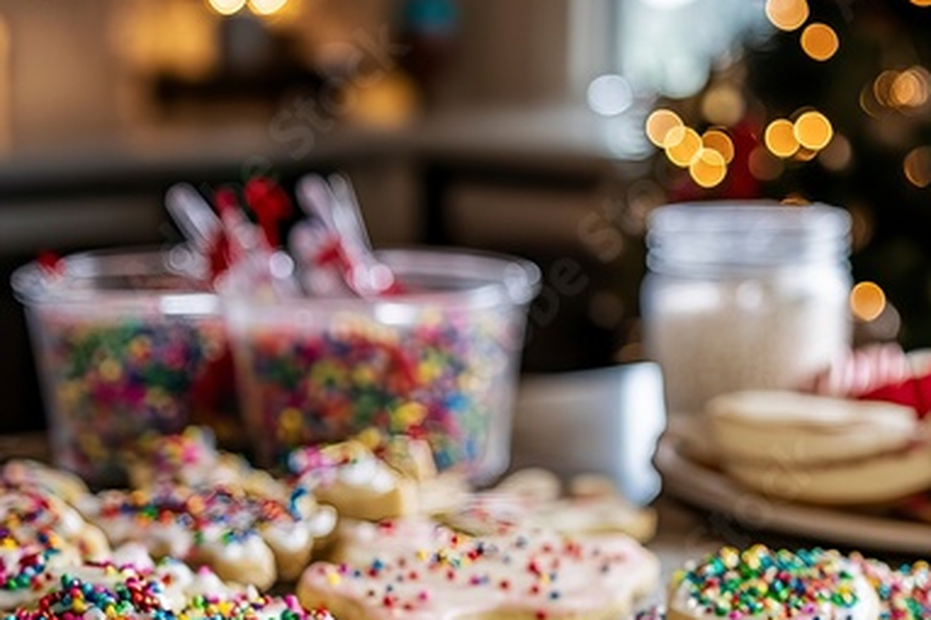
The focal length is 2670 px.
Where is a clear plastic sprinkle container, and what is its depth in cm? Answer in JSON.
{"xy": [392, 358], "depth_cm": 80.9}
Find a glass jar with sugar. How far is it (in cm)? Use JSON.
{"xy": [745, 295], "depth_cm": 88.1}
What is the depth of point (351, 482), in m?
0.765
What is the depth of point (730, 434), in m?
0.797
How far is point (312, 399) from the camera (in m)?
0.815
